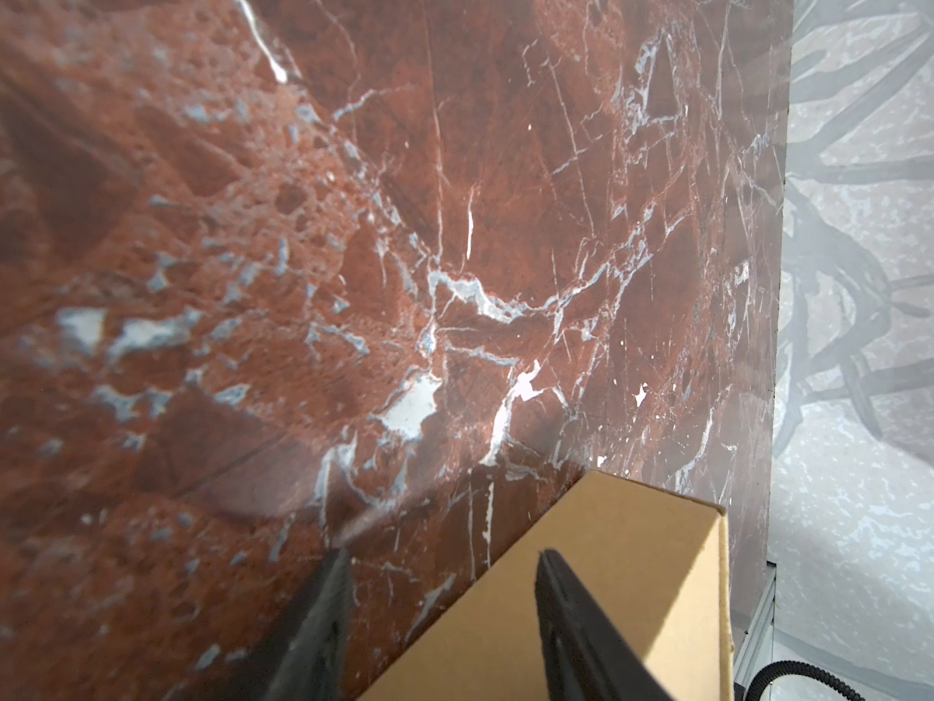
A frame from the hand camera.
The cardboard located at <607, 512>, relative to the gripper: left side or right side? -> right
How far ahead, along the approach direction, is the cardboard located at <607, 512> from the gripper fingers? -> 44 millimeters
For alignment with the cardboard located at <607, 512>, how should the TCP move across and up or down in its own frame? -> 64 millimeters right, then 30 millimeters down
